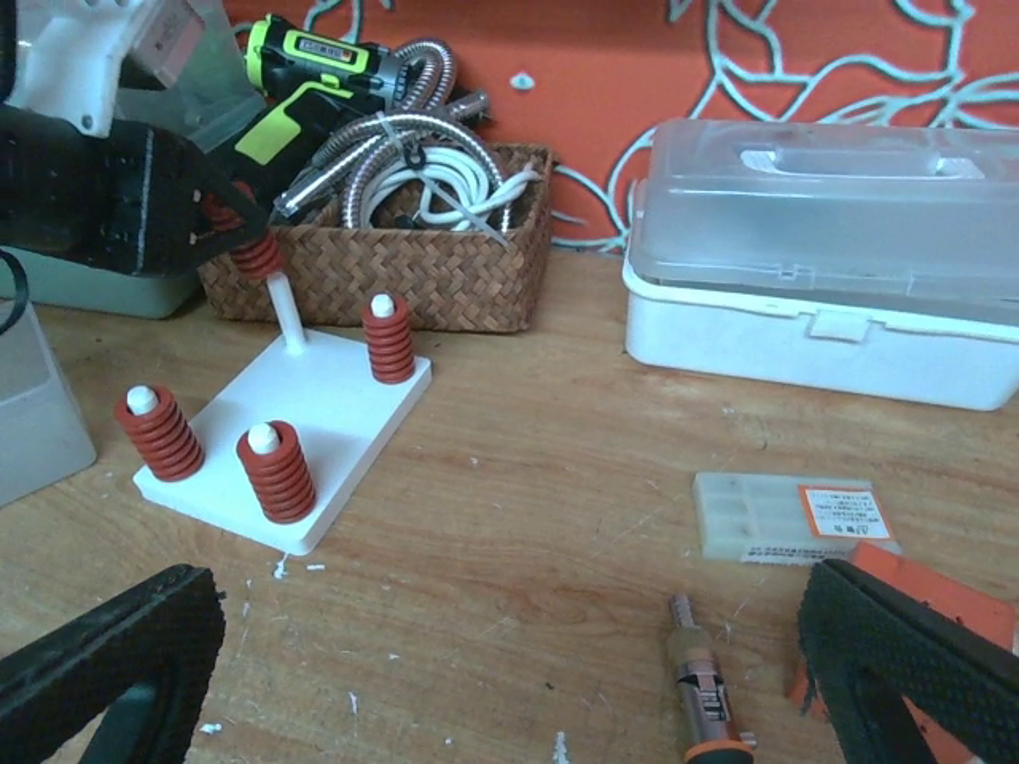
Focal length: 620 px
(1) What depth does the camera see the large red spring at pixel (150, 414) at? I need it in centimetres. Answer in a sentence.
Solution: From where the picture was taken, the large red spring at pixel (150, 414) is about 32.7 cm away.
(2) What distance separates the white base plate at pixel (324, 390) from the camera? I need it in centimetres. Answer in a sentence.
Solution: The white base plate at pixel (324, 390) appears at a camera distance of 41.4 cm.
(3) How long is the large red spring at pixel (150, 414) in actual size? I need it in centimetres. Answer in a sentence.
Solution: A ruler laid along the large red spring at pixel (150, 414) would read about 6.0 cm.
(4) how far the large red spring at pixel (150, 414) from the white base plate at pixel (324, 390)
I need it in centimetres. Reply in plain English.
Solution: Straight-line distance, the large red spring at pixel (150, 414) to the white base plate at pixel (324, 390): 11.1 cm.
